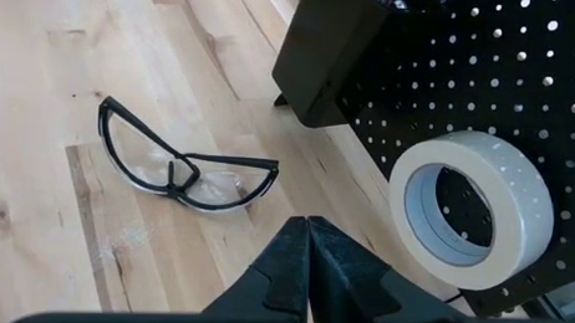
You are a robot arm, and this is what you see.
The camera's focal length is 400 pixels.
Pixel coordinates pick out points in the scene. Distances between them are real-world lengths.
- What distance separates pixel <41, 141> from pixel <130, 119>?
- 2.9 in
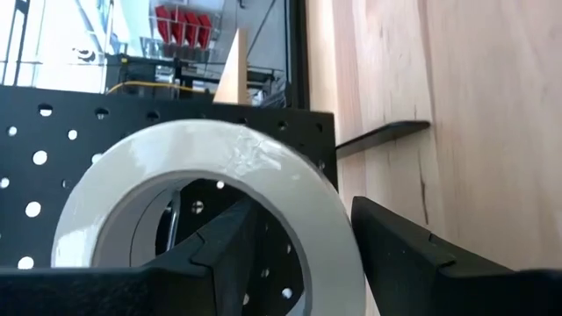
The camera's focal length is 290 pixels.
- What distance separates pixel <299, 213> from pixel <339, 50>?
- 7.3 in
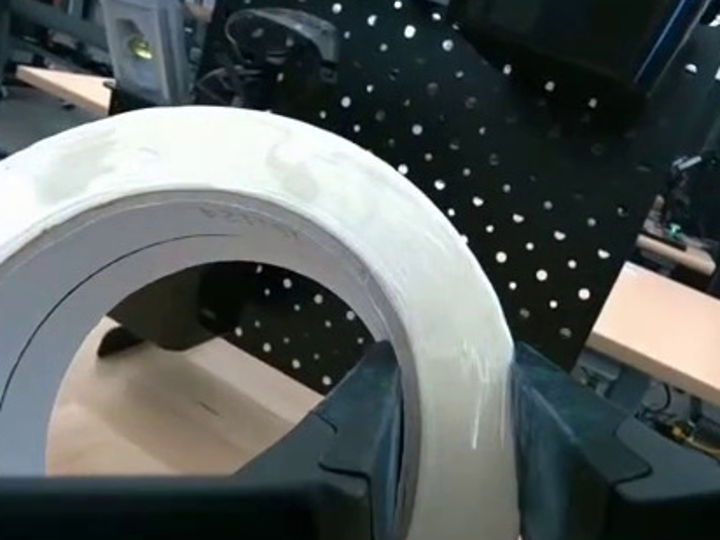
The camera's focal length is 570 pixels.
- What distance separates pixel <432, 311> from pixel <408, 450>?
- 0.9 in
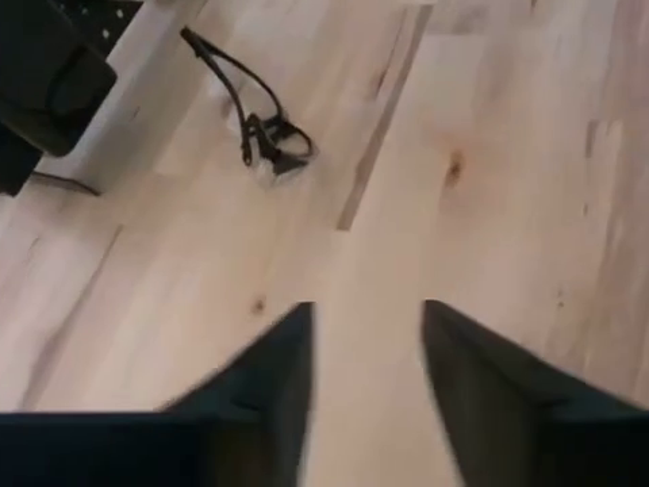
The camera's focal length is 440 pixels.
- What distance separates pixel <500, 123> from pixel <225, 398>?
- 10.2 in
